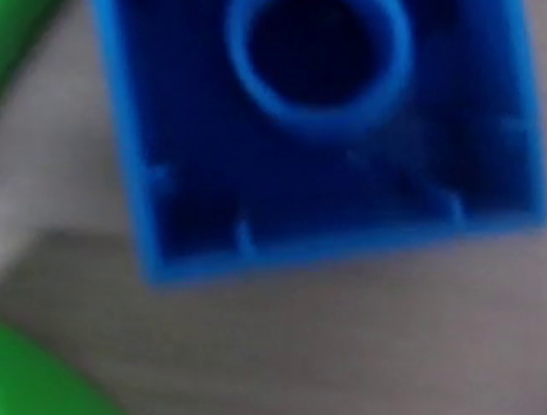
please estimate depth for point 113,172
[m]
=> Roughly 0.07 meters from the viewpoint.
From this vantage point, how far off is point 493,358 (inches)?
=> Roughly 3 inches.
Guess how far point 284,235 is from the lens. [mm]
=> I'd estimate 52 millimeters.
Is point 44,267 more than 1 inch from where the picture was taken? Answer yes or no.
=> yes
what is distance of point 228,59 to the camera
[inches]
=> 3 inches or so.
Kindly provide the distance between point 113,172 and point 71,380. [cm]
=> Looks like 2 centimeters.
